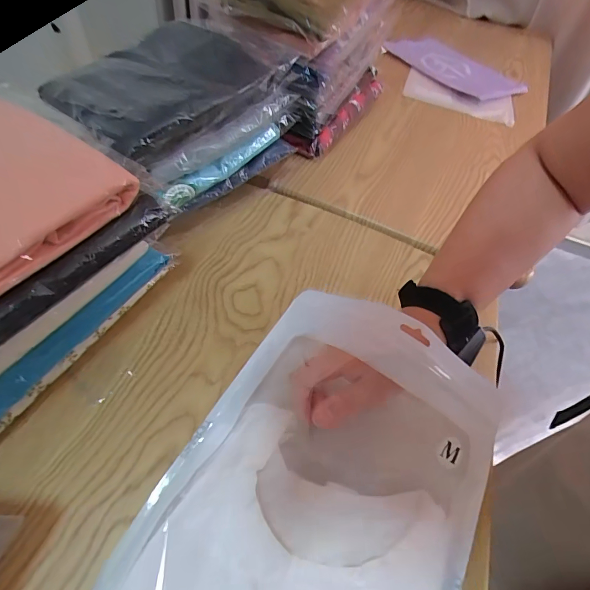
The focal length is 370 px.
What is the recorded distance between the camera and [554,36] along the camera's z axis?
3.982 ft

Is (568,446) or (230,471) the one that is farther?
(568,446)

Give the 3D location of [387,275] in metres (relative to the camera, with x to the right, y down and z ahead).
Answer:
(0.117, -0.024, 0.476)

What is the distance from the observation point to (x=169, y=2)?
1.367m

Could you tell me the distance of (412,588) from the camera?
0.264 meters

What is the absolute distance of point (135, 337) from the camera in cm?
37.6

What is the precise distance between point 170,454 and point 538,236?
0.371 meters

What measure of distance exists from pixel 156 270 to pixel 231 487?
0.715 ft

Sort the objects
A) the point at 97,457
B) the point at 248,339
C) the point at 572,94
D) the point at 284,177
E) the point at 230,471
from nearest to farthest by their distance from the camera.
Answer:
1. the point at 230,471
2. the point at 97,457
3. the point at 248,339
4. the point at 284,177
5. the point at 572,94

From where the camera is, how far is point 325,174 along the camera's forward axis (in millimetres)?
578

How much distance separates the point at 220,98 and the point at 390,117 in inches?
16.85

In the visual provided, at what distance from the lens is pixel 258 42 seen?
47.8cm

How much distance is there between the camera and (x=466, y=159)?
26.20 inches

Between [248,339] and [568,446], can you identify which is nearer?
[248,339]

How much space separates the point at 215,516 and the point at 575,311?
1768 millimetres

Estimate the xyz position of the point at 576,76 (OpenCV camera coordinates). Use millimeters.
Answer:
(907, -703, 1205)

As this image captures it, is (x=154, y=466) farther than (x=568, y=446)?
No

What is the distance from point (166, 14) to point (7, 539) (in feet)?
5.606

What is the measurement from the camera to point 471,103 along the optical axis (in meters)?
0.807

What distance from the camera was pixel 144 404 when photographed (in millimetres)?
339

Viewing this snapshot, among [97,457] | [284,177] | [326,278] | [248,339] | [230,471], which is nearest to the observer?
[230,471]

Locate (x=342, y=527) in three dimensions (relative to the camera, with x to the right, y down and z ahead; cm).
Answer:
(3.6, 17.5, 28.2)

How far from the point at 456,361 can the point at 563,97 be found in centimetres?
136.7
